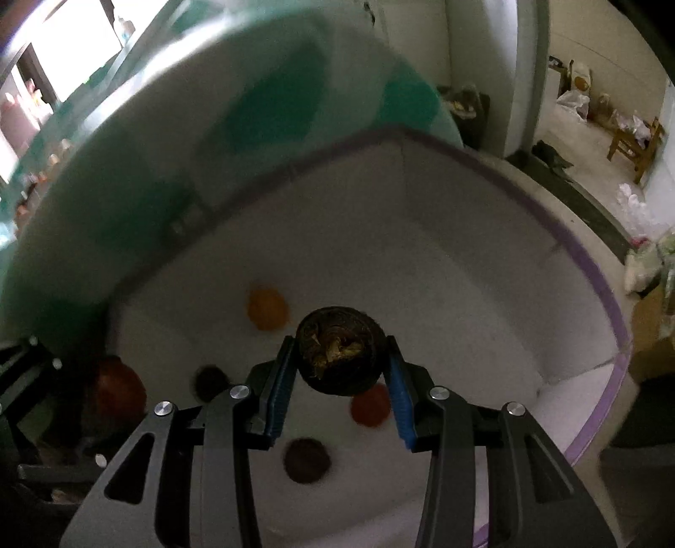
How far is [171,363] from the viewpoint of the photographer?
0.693 ft

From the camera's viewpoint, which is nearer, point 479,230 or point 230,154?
point 230,154

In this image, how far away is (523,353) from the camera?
7.35 inches

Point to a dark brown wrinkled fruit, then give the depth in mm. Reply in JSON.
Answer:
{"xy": [341, 354], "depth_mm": 100}

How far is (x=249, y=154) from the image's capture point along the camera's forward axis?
156mm

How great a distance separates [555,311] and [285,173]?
23.3 cm

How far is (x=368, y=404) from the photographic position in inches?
7.11

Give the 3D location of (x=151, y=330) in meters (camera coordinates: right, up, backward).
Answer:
(-0.181, -0.050, -0.199)

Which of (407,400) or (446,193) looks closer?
(407,400)

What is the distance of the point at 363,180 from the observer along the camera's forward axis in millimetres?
221

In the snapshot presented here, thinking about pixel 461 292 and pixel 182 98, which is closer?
pixel 182 98

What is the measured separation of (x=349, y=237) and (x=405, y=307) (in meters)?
0.091

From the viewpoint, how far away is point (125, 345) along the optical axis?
161 millimetres

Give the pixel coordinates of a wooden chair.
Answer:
(637,147)

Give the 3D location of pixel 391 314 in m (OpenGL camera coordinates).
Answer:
(0.048, -0.033, -0.236)

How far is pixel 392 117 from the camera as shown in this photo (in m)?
0.177

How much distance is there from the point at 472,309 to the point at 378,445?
0.489ft

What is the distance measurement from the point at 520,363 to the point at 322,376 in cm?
19.5

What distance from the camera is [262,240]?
21.9 cm
